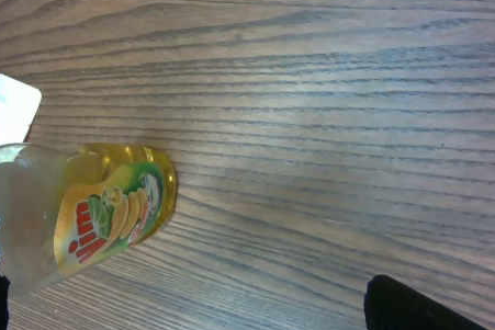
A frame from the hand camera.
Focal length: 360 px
On which side, left or right, of the fingers is the bottle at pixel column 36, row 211?
Left

How far is the bottle beyond where the jaws currently end, along the gripper axis? Use mm.
36 mm

In the wrist cam, what up/down offset separates the end effector's pointing axis from the bottle? Use mm.
Up by 2 mm

